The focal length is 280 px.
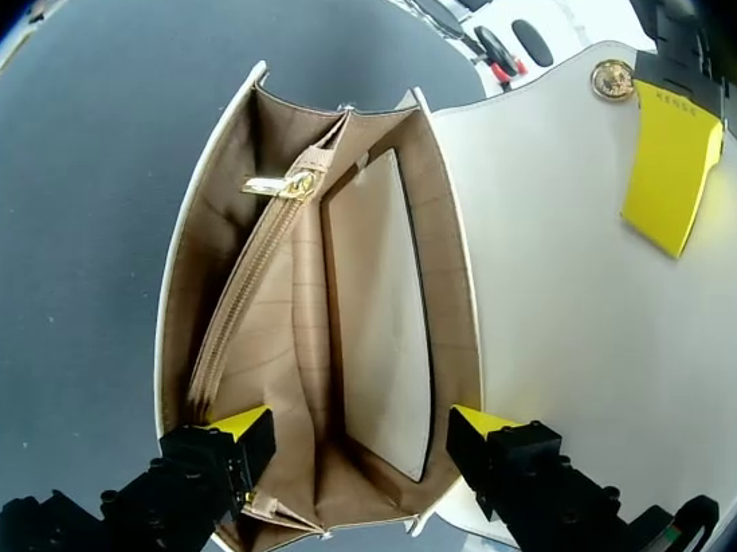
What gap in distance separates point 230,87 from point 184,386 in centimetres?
21.5

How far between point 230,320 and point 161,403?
36 millimetres

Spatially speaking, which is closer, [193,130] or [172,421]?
[172,421]

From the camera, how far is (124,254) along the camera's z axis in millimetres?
125

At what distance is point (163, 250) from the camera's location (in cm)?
14.1

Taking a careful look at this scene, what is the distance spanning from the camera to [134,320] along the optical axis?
4.95 inches

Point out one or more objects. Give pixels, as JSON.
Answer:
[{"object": "gold clasp", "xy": [611, 81]}]

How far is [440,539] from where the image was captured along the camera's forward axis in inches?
10.83

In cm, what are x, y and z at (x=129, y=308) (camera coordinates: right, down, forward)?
(-14.2, 1.5, 12.4)

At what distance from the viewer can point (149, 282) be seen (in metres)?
0.134

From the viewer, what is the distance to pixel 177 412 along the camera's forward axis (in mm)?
69

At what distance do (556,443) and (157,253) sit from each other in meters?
0.213

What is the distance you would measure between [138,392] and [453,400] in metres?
0.178

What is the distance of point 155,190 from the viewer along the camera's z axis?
13.8 cm

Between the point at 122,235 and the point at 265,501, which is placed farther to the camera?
the point at 122,235

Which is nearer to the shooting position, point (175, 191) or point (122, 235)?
point (122, 235)

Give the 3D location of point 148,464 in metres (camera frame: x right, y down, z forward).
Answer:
(-0.145, 0.118, 0.111)

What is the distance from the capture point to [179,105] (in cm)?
14.5
